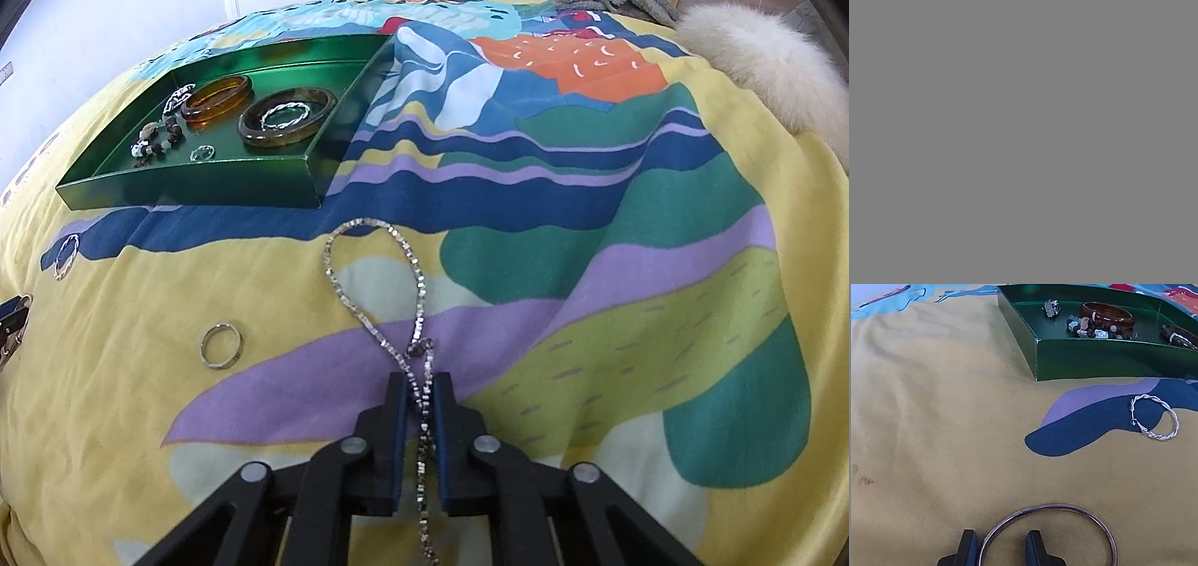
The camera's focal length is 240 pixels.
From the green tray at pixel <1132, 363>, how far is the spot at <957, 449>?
155 millimetres
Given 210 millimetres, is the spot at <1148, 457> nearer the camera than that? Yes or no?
yes
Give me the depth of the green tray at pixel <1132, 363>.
184 millimetres
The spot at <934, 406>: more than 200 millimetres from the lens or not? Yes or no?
no
